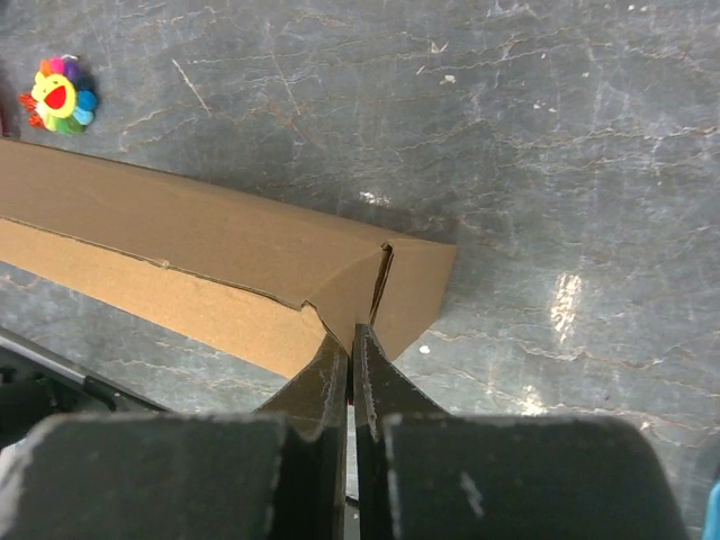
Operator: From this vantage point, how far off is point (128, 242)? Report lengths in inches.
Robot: 6.6 inches.
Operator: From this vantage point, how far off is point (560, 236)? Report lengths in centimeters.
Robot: 30.4 centimeters.
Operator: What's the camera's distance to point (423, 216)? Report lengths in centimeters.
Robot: 33.5 centimeters.
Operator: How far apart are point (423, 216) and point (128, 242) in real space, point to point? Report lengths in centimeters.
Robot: 21.9 centimeters.
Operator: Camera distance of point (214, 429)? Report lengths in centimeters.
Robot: 3.3 centimeters.
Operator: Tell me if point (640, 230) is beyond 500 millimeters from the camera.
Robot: No.
